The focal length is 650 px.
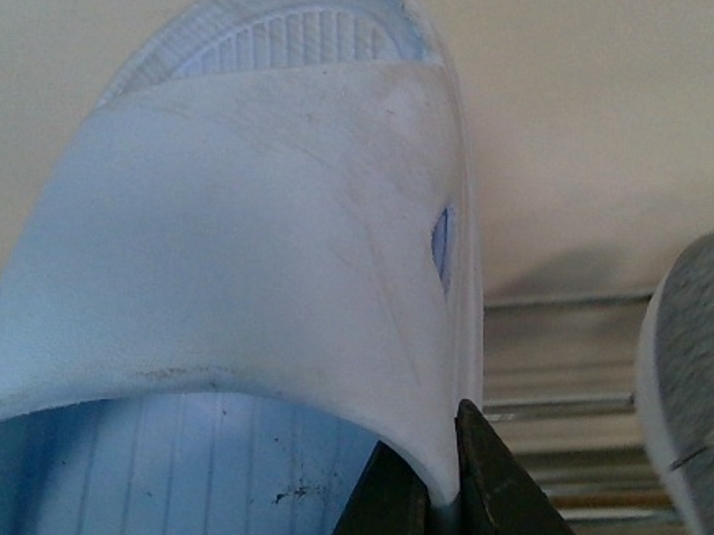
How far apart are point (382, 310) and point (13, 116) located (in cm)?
29.5

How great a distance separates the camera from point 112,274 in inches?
3.25

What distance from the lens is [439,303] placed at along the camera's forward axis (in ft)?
0.310

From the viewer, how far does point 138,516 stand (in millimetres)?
127

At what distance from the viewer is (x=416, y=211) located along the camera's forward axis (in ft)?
0.336

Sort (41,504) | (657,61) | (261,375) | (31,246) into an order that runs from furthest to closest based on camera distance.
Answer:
(657,61), (41,504), (31,246), (261,375)

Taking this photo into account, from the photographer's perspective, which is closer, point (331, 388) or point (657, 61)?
point (331, 388)

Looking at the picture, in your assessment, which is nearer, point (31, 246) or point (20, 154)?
point (31, 246)

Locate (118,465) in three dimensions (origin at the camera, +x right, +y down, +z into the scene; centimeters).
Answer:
(-4.7, 3.9, 13.0)

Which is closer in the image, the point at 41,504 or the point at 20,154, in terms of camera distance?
the point at 41,504

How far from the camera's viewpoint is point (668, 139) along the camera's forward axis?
0.304 meters

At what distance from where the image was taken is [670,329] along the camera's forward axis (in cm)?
29.2

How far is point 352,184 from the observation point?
9.7 cm

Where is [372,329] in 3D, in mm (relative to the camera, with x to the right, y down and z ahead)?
(2, 8, 81)

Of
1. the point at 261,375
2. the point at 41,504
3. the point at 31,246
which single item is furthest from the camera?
the point at 41,504

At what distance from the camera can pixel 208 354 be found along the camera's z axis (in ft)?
0.235

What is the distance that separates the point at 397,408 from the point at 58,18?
0.258 metres

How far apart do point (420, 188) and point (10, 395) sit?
0.066 meters

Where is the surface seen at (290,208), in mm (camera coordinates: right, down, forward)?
(-9, -8, 89)

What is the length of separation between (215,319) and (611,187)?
29.8 centimetres

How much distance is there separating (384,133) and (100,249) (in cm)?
4.9

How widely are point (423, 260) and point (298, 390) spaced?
33 millimetres

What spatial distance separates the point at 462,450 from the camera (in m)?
0.081
